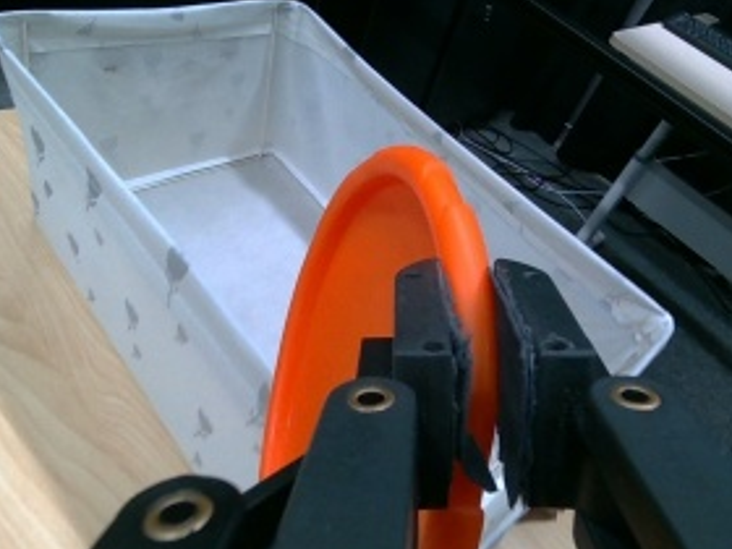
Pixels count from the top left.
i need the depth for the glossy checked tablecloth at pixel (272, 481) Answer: This image doesn't seem to have a glossy checked tablecloth in it.
I'd like the distance from the camera to the surface at (482, 202). Answer: 49.4 cm
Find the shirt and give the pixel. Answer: I don't see the shirt anywhere in the frame.
